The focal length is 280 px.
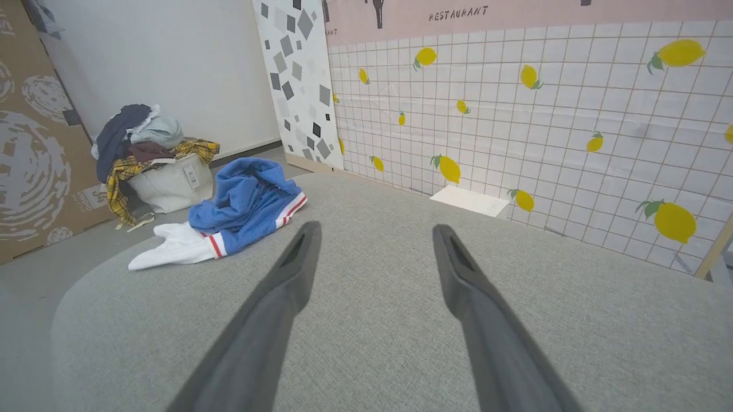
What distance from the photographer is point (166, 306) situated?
0.322 metres

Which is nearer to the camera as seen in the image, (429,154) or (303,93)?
(429,154)

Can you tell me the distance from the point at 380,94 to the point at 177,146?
40.50 inches

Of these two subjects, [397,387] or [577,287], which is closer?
[397,387]

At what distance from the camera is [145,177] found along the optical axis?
1288mm

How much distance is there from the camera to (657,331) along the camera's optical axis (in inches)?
9.29

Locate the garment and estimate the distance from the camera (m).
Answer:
(245,206), 0.407 m

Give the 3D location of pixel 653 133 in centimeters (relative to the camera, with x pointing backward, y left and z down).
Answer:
(-60.4, -63.1, -15.8)

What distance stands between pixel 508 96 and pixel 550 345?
2.393ft

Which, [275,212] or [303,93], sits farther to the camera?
[303,93]

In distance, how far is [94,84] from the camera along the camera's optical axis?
1344mm

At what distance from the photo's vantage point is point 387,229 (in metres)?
0.408

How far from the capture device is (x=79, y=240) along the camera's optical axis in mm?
1284

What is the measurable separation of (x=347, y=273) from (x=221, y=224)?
209mm

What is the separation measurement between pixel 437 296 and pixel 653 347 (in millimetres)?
179

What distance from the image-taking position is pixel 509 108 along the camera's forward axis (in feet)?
2.593

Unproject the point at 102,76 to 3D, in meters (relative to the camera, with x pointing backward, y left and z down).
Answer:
(-1.359, 1.341, -0.643)

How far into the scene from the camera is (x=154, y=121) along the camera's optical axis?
128.7cm
